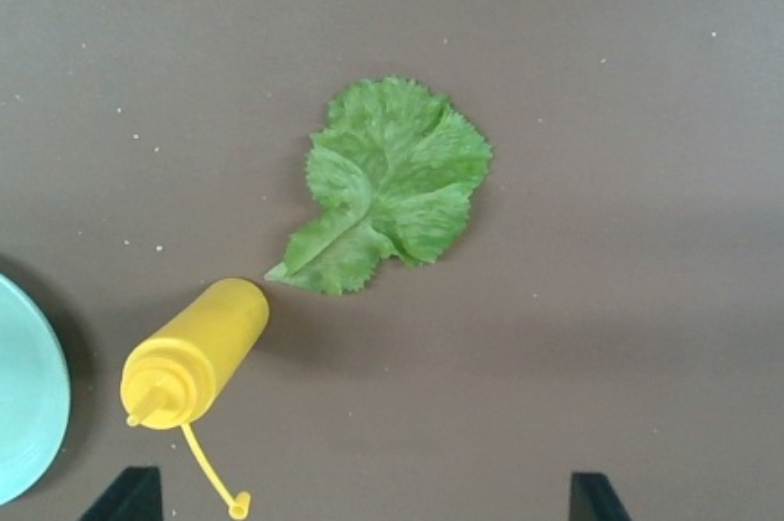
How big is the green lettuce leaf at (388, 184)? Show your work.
Real size ≈ 14.2 cm
Endpoints: (354, 290), (421, 87)
Size in the image = √((421 − 354)² + (290 − 87)²) = 214 px
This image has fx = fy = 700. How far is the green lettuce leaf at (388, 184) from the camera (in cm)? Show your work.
Distance = focal length × real size / size in the image = 700 × 14.2 / 214 = 46.4 cm
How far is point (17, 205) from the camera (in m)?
0.47
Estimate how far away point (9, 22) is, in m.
0.45
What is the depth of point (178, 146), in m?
0.47
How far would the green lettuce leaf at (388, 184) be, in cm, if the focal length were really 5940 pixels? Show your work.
Distance = focal length × real size / size in the image = 5940 × 14.2 / 214 = 394.1 cm
